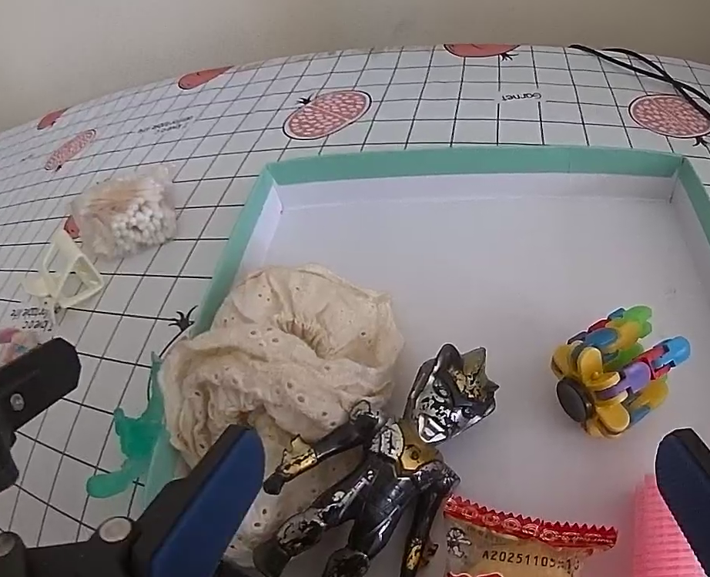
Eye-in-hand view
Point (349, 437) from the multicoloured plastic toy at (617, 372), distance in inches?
Approx. 3 in.
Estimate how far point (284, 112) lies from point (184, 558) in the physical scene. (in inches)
Approx. 14 in.
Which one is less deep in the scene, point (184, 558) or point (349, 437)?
Point (184, 558).
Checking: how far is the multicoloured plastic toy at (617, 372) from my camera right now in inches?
Approx. 5 in.
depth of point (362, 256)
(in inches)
Approx. 9 in.
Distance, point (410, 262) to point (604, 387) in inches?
Approx. 5 in.
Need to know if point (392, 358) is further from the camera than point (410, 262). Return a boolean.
False
